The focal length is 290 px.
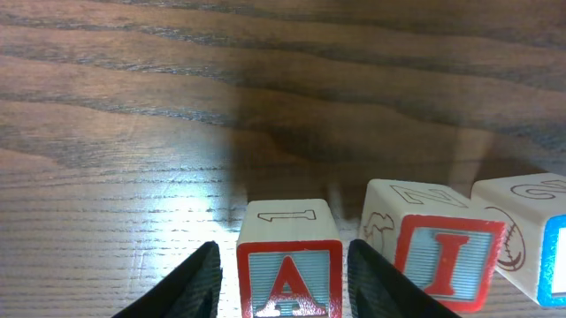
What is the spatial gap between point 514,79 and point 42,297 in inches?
7.84

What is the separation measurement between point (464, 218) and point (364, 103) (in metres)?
0.047

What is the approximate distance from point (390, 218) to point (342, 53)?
5.6 centimetres

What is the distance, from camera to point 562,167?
0.106m

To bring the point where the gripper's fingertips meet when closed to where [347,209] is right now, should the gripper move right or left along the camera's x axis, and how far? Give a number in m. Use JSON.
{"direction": "right", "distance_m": 0.025}

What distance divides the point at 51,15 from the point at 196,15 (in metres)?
0.048

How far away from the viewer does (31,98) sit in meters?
0.099

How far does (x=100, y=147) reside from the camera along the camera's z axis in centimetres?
10.3

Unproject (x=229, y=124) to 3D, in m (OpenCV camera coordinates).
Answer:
(-0.018, -0.012, 0.102)

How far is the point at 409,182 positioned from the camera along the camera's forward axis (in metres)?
0.104

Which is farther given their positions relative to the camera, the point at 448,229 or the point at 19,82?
the point at 19,82

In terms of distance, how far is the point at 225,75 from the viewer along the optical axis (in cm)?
9.8

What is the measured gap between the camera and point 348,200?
0.108 meters

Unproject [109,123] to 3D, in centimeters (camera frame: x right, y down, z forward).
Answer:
(-6.1, -1.2, 10.1)

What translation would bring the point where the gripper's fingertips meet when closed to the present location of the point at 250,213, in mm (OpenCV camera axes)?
(-10, -16, 1)

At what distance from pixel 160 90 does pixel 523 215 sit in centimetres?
12.1

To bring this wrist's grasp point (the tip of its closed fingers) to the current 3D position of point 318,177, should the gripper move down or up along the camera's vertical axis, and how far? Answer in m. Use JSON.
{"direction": "up", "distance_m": 0.027}

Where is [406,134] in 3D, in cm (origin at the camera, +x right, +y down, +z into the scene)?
(4.5, -0.8, 10.3)

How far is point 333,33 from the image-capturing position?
95 mm

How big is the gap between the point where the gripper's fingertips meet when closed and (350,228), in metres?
0.032

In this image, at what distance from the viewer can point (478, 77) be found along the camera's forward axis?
98mm

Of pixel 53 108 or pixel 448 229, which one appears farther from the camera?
pixel 53 108

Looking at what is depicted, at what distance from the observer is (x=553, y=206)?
0.269 feet
